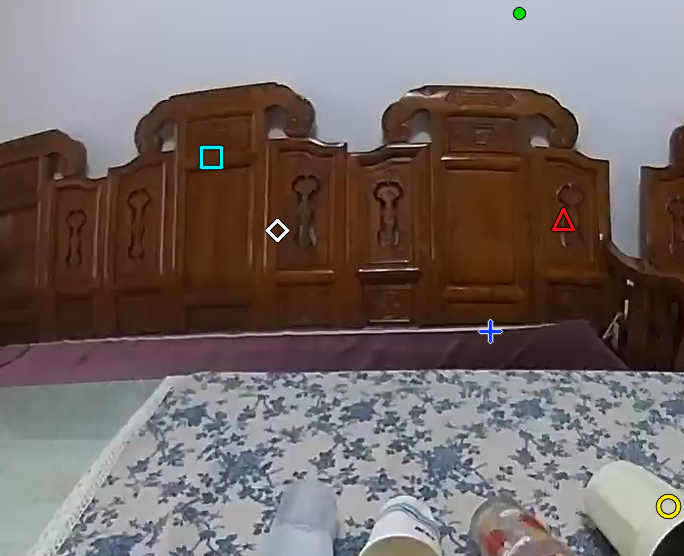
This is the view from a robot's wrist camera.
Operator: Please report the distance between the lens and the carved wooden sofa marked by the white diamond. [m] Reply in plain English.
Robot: Its depth is about 1.62 metres.
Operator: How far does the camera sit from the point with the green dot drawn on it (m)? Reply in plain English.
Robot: It's 1.52 metres away.
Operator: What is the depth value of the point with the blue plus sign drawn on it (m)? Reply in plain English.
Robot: The depth is 1.46 metres.
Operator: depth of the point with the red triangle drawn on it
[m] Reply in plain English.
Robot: Looks like 1.53 metres.
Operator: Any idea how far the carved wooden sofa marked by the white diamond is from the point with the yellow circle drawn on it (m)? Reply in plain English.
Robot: Best guess: 1.34 metres.
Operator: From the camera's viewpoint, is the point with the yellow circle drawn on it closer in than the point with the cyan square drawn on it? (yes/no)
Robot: Yes
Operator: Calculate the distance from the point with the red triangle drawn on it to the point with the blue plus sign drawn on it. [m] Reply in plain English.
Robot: ~0.38 metres
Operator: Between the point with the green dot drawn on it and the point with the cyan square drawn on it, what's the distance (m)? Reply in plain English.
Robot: Around 0.94 metres, point to point.
